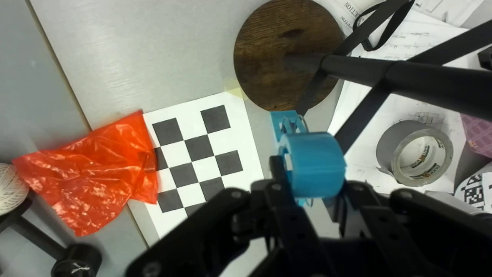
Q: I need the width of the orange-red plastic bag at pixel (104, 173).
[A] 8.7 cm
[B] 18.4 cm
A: [B]
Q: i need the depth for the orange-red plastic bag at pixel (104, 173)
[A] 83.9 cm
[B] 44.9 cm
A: [B]
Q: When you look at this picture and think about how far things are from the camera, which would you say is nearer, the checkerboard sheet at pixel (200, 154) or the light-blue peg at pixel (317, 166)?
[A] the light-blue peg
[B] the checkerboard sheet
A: [A]
